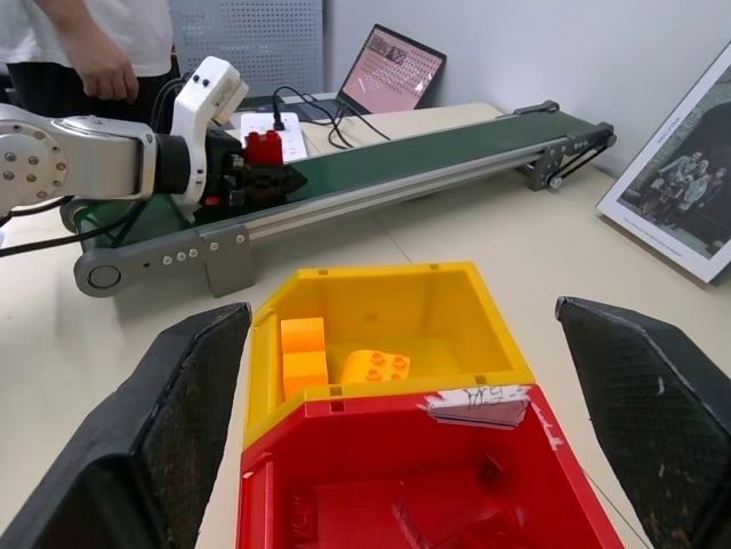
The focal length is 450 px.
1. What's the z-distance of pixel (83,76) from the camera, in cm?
75.3 cm
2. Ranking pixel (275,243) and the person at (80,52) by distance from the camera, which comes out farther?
The person at (80,52)
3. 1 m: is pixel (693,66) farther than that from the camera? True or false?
False
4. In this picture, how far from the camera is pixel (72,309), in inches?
15.4 in
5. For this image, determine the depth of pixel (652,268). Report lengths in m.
0.527 m
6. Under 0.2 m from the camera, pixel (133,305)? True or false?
False
